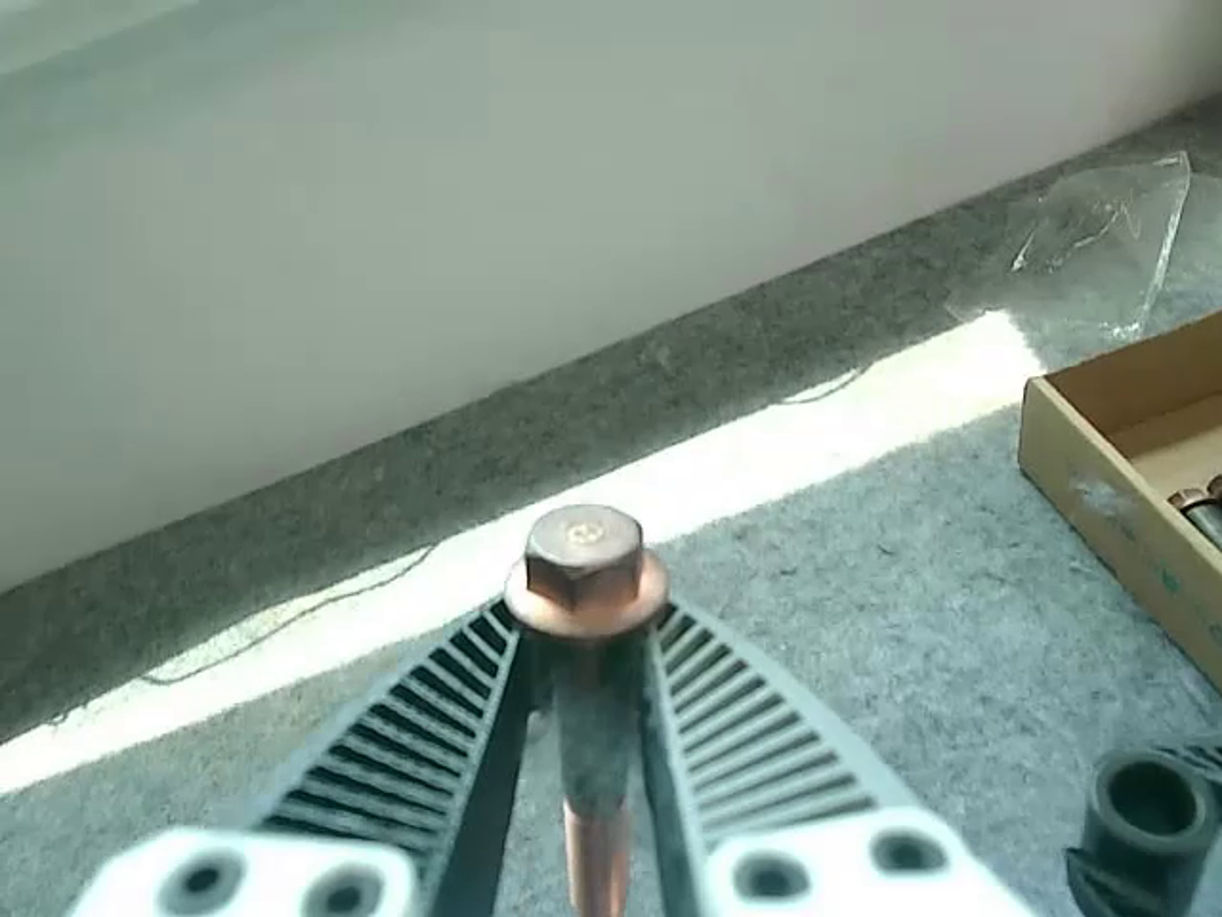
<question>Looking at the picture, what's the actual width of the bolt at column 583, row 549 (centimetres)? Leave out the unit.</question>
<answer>1.4</answer>
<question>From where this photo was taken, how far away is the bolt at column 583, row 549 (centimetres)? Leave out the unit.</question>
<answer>10.5</answer>
